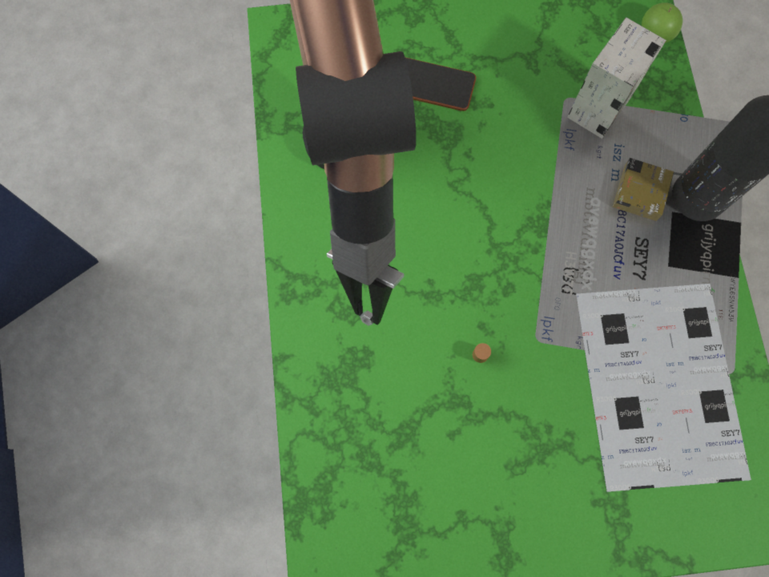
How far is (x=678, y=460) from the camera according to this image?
1040 millimetres

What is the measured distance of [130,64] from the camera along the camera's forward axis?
218.9 centimetres

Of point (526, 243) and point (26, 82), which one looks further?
point (26, 82)

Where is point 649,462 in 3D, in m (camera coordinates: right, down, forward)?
(0.386, 0.254, 1.039)

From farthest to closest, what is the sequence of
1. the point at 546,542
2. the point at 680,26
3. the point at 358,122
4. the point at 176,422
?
the point at 176,422 → the point at 680,26 → the point at 546,542 → the point at 358,122

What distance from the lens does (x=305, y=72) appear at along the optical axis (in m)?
0.61

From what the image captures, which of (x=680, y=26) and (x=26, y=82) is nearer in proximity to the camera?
(x=680, y=26)

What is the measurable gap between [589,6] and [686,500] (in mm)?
833

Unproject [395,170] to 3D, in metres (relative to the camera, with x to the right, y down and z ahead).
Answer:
(0.018, -0.194, 1.169)

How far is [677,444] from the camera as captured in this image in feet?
3.43

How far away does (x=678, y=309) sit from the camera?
1101 mm

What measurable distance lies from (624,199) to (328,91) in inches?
26.38

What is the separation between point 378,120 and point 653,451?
0.70 meters

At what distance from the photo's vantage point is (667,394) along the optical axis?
106.6 centimetres

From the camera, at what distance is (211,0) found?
7.377ft

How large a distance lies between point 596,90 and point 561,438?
52.8 centimetres

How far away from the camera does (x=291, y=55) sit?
1.23 metres
